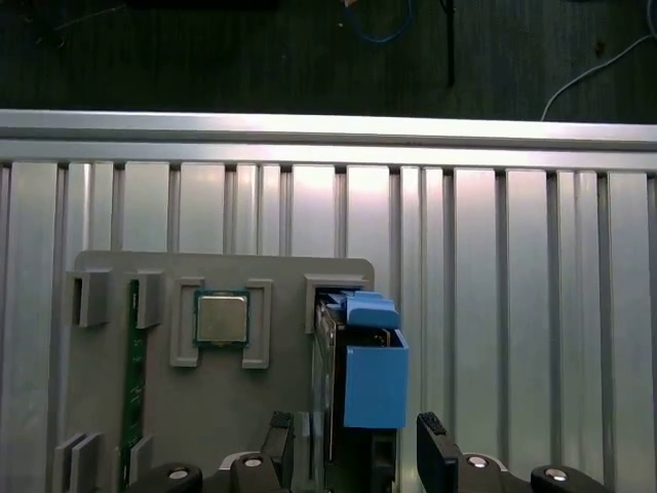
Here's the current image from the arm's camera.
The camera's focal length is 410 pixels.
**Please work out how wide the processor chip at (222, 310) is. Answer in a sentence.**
The width across the processor chip at (222, 310) works out to 1.3 inches.

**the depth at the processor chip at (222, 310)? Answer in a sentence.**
The processor chip at (222, 310) has a depth from the camera of 10.4 inches.

